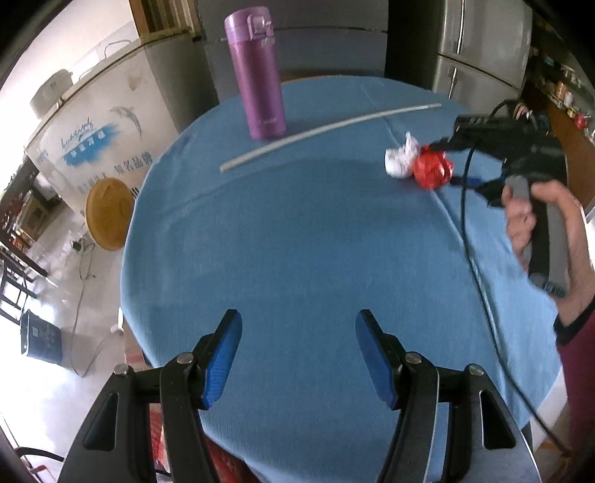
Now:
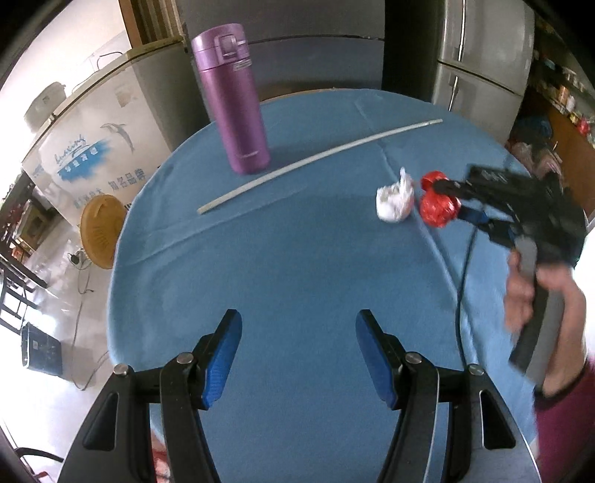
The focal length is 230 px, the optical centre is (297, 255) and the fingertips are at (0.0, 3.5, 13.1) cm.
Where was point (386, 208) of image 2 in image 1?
[394, 165]
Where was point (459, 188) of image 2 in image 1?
[450, 140]
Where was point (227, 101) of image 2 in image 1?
[252, 73]
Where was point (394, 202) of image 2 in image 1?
[401, 160]
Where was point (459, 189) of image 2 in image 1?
[451, 141]
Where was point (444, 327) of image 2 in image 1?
[453, 266]
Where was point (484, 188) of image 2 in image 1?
[470, 132]
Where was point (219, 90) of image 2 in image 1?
[246, 63]
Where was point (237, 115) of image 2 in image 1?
[260, 86]
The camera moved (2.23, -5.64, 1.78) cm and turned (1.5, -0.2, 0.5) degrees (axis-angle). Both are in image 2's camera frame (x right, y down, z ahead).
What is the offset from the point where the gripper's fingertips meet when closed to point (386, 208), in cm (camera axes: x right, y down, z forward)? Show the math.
Same point in image 1: (394, 165)
Lens distortion: too large to triangulate
Depth by eye ≈ 24.9 cm
Right of the camera ≈ 10.5 cm
Down from the camera ≈ -5.4 cm
From the fingertips = (right, down, depth) - fingertips = (10.5, -5.4, 24.9) - (0.0, 3.5, 13.1) = (10.5, -8.9, 11.8) cm
Between the fingers? no
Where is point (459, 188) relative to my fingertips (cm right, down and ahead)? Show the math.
Same point in image 1: (450, 140)
Lens distortion: too large to triangulate
Depth by eye ≈ 18.3 cm
Right of the camera ≈ 16.5 cm
Down from the camera ≈ -6.9 cm
From the fingertips = (right, down, depth) - fingertips = (16.5, -6.9, 18.3) - (0.0, 3.5, 13.1) = (16.5, -10.4, 5.2) cm
Between the fingers? no
